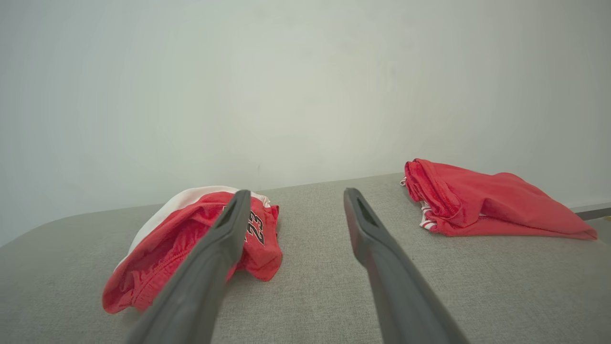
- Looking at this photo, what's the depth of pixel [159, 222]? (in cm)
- 25 centimeters.
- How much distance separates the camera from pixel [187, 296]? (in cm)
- About 6 centimeters from the camera.
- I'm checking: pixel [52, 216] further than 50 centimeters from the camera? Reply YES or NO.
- YES
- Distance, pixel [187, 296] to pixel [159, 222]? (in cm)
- Somewhere around 23 centimeters.
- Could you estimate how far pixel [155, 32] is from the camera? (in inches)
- 22 inches or so.
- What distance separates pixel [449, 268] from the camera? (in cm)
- I'd say 25 centimeters.
